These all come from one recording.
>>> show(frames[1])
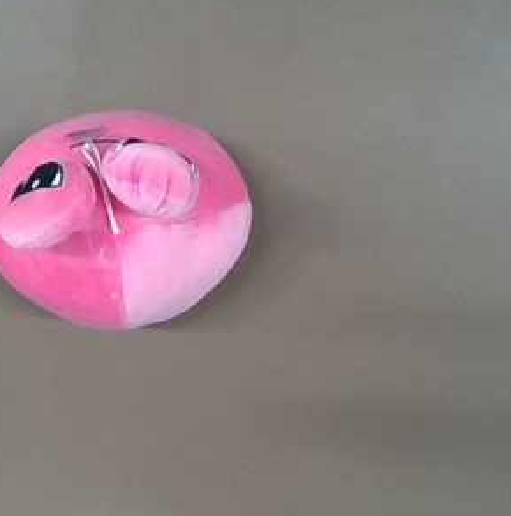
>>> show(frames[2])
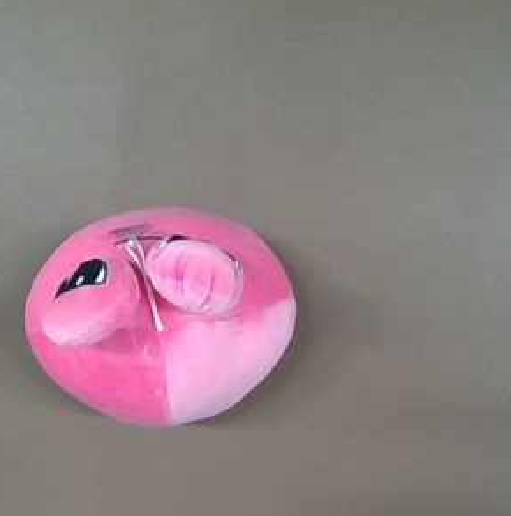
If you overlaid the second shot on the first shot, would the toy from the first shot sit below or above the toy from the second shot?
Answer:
Above.
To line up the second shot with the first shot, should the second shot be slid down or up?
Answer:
Up.
